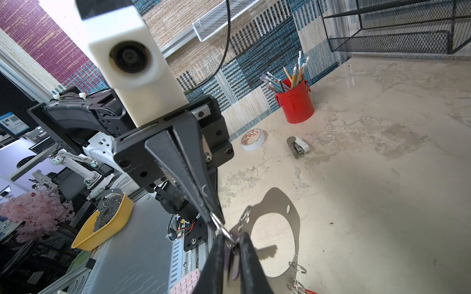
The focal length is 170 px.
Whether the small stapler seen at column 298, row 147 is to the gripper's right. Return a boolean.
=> true
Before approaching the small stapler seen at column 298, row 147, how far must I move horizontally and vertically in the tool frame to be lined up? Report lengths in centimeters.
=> right by 17.4 centimeters; down by 11.6 centimeters
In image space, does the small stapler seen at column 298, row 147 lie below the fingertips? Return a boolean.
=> false
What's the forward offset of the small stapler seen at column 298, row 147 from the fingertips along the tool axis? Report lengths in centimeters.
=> 33.4 centimeters
